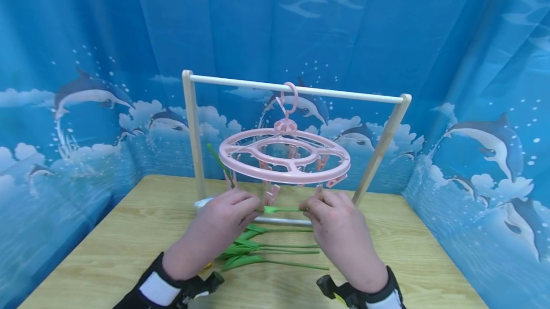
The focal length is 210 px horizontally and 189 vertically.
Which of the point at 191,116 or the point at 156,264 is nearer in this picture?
the point at 156,264

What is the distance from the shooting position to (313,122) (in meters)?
0.64

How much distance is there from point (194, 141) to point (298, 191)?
1.434 feet

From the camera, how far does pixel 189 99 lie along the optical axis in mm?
424

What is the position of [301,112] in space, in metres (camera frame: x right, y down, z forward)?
(0.077, -0.135, 0.620)

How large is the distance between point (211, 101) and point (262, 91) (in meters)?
0.16

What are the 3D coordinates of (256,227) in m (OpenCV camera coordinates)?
(-0.053, 0.232, 0.614)

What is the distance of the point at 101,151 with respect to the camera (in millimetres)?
599

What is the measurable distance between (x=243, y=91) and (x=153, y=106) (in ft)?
0.89

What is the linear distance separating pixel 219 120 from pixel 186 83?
0.25 meters

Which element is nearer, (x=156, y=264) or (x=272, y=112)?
(x=156, y=264)

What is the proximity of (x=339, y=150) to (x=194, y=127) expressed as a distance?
32.9 cm

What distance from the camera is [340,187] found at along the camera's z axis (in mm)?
806

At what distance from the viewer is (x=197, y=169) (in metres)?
0.52

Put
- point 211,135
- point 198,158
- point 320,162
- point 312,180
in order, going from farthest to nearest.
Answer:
point 211,135, point 320,162, point 198,158, point 312,180

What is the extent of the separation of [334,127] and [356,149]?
120 millimetres

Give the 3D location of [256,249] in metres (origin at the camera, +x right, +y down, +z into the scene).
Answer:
(-0.047, 0.267, 0.537)

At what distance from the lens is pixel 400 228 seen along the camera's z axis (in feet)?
2.27

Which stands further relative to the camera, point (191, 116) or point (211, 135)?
point (211, 135)

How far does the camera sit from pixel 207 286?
33.8cm

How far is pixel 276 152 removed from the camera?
2.304ft

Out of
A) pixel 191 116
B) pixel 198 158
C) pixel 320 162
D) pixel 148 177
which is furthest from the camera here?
pixel 148 177

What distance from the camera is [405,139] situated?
658 mm
